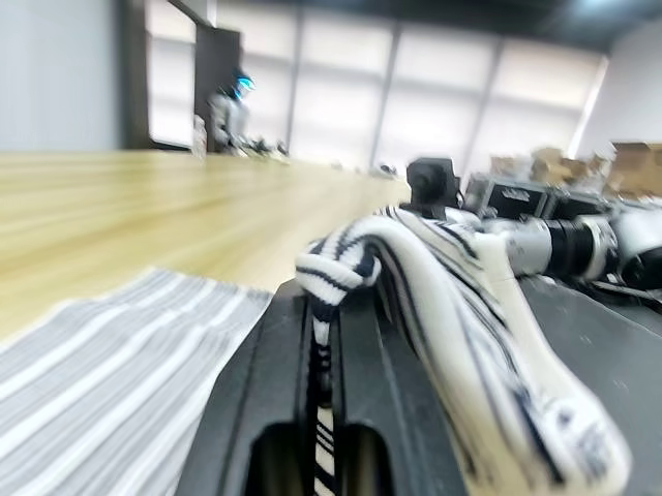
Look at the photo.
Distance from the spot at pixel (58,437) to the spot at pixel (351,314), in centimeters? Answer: ~19.6 cm
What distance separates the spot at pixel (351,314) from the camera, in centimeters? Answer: About 7.0 cm.
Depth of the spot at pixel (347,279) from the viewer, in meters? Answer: 0.072 m, roughly.
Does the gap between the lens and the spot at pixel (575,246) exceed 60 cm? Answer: No.
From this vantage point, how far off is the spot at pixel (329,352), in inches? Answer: Somewhere near 2.7 in.
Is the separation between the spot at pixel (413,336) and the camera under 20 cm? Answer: Yes.
